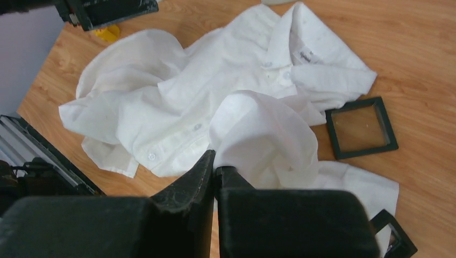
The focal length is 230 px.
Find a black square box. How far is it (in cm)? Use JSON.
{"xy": [360, 128], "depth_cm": 30.3}
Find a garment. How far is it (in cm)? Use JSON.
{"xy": [258, 129], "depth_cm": 13.2}
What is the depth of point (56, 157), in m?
0.50
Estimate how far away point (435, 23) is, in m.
0.30
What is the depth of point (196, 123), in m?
0.35
